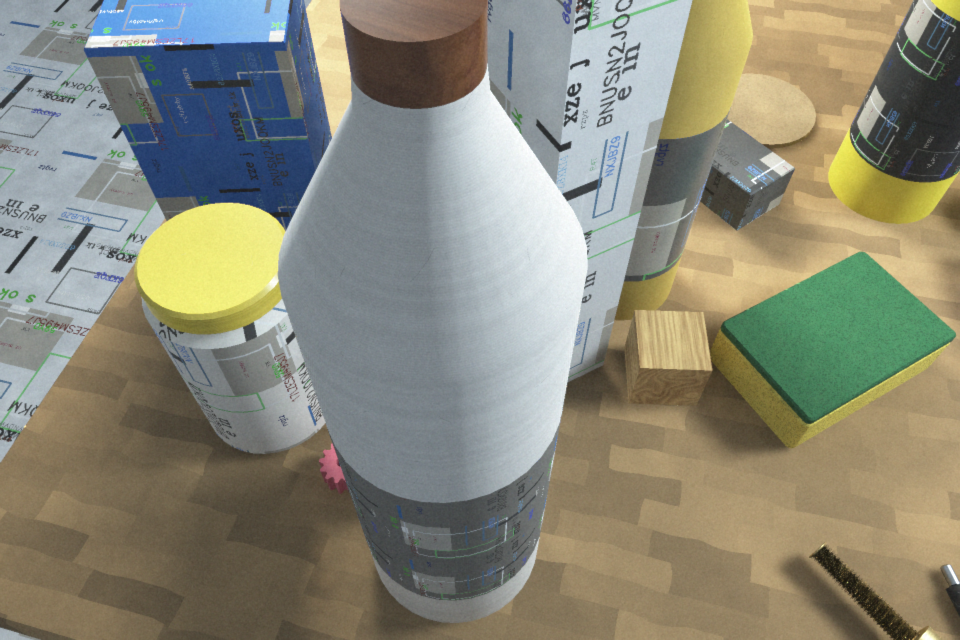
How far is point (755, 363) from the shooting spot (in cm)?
43.0

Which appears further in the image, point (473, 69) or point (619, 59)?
point (619, 59)

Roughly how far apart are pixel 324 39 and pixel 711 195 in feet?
1.177

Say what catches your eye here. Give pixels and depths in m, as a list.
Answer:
- sponge (828, 347): 0.435 m
- bottle (436, 309): 0.184 m

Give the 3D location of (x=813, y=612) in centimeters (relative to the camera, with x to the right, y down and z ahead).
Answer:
(16.8, 14.7, 38.5)

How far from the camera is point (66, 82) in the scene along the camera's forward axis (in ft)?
5.808

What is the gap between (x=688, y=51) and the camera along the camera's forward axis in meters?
0.333

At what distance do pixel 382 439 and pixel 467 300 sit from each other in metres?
0.062

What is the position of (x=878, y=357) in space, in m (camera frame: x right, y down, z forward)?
(0.224, 0.021, 0.431)

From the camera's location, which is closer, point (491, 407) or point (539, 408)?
point (491, 407)

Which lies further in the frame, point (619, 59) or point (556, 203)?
point (619, 59)

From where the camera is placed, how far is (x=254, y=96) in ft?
1.363

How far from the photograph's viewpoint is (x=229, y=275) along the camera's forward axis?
0.342 m

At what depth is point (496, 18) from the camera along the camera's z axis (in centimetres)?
30.1

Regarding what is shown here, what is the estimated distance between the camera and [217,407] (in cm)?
39.0

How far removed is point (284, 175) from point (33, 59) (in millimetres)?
1736

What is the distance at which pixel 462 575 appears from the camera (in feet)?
1.055

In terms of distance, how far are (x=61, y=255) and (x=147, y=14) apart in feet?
4.049
